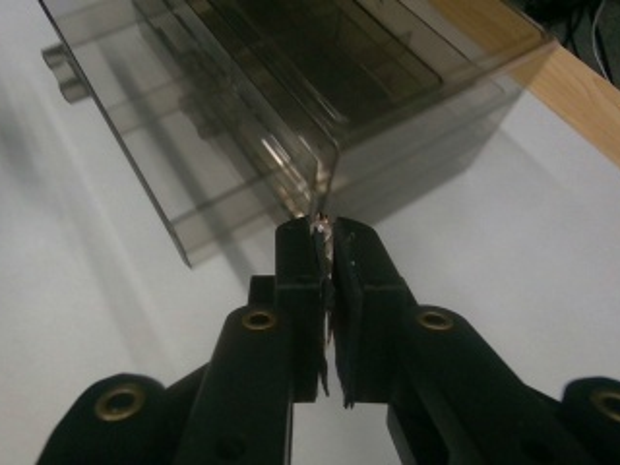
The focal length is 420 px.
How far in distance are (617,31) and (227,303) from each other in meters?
1.766

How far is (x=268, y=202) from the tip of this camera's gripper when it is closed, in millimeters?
62

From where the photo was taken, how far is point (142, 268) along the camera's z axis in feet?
0.776

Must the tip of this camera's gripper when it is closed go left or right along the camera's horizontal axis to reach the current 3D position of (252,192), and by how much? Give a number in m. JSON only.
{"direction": "left", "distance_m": 0.022}

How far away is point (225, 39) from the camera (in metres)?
0.207

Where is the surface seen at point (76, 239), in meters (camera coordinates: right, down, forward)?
(-0.139, 0.004, 0.240)

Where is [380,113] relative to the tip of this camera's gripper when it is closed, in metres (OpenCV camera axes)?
(0.027, -0.054, 0.059)

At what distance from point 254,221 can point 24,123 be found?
21.0 cm

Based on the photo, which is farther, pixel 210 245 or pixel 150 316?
pixel 150 316

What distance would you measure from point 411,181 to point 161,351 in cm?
16.6

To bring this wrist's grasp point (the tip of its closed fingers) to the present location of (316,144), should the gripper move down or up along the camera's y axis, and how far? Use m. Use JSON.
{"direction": "up", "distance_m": 0.042}

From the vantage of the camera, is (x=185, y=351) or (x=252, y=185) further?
(x=185, y=351)

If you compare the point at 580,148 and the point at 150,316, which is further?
the point at 580,148

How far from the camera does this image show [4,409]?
0.638 feet

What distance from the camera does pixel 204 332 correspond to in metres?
0.224

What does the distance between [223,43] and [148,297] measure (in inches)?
5.53

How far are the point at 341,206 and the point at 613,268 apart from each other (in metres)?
0.185

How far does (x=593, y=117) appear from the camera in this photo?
0.358 m

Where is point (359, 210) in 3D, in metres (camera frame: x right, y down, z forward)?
(0.026, -0.012, 0.231)

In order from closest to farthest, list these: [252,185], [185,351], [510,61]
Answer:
[252,185] → [510,61] → [185,351]

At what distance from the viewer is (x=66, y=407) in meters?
0.199

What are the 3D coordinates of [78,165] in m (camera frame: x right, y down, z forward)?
(-0.151, -0.044, 0.264)

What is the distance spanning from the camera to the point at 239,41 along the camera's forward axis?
0.675ft

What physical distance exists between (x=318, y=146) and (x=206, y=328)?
119 mm

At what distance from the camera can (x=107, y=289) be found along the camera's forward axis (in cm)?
22.8

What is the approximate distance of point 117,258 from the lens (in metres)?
0.237

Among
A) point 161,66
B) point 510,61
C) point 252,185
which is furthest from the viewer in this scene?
point 161,66
